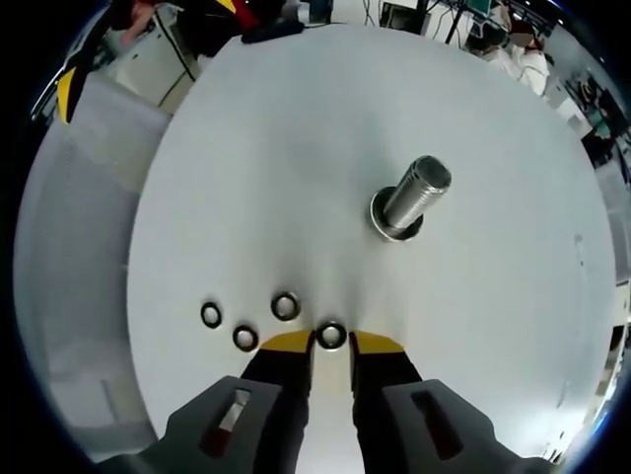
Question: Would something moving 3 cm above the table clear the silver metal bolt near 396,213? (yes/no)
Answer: No.

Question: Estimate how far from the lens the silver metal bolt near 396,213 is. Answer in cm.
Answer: 10.8 cm.

